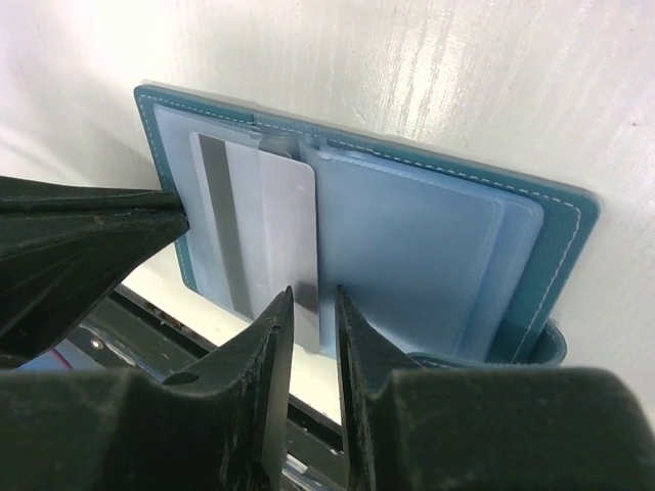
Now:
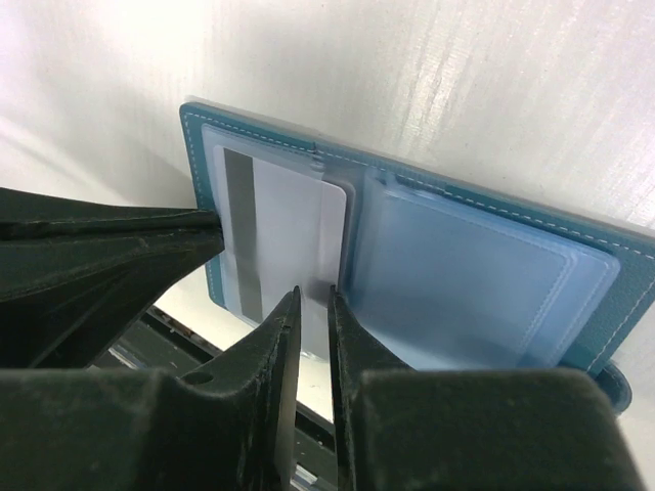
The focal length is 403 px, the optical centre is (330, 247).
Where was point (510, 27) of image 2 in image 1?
out of view
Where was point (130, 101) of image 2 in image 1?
[94, 90]
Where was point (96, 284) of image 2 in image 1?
[55, 262]
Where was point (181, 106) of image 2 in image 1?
[135, 89]
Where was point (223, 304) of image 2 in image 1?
[196, 289]
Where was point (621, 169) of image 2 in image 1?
[532, 114]
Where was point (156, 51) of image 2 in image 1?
[109, 38]
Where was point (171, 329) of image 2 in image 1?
[161, 321]
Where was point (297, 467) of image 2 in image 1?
[287, 457]
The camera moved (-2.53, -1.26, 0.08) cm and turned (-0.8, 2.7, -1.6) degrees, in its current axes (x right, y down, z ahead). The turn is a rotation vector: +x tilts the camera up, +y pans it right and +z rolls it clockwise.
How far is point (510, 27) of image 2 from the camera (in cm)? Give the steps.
Match in image 1: out of view, so can't triangulate
Depth ≈ 9.0 cm
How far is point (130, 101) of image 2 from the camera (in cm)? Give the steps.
Match in image 1: (94, 90)
Lens distortion: small
With the camera's turn undone = (94, 90) rotated by (0.8, -2.7, 1.6) degrees = (71, 72)
Parallax in x = 71 - 130 = -59 px
Pixels from centre = 71 - 330 = -259 px
Depth = (focal length * move right - pixels from centre * move ahead) / parallax = (403 * (-2.53) - (-259) * 0.08) / (-59) = (-1019.59 - (-20.72)) / (-59) = -998.87 / (-59) = 16.9 cm
